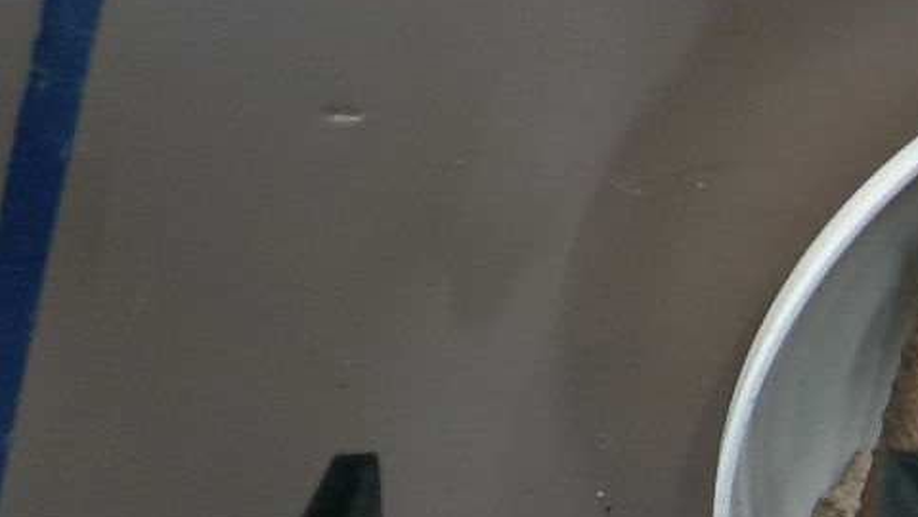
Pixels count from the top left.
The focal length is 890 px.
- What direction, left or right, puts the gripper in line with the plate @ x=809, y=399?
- For the plate @ x=809, y=399, it's right.
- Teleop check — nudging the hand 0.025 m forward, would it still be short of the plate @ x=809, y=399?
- Yes
